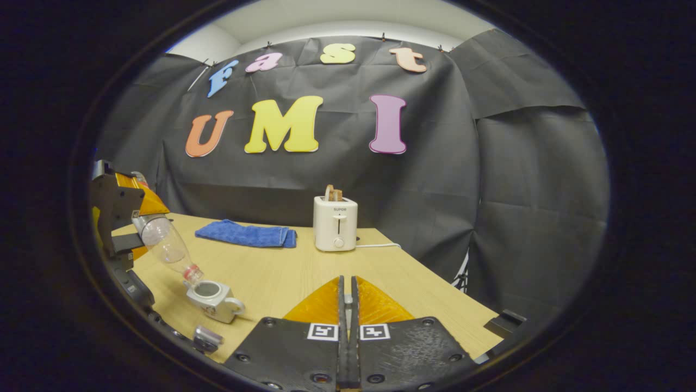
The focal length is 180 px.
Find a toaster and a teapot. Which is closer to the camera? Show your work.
Toaster: pixel (335, 223), depth: about 49.0 cm
Teapot: pixel (213, 298), depth: about 14.7 cm
Depths: 14.7 < 49.0
Closer to the camera: teapot
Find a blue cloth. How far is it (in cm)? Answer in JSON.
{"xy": [246, 234], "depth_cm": 52.0}
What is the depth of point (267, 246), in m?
0.493
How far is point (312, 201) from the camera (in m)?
0.703
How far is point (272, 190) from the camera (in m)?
0.676
